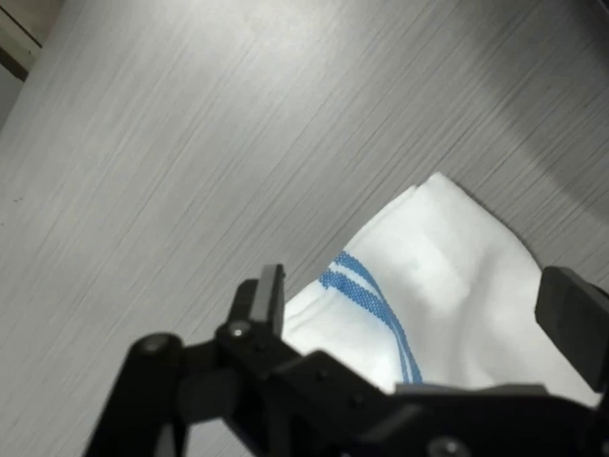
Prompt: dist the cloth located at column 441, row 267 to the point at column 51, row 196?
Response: 257 mm.

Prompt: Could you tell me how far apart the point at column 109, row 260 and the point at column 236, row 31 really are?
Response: 172 mm.

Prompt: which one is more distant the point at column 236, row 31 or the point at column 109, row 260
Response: The point at column 109, row 260.

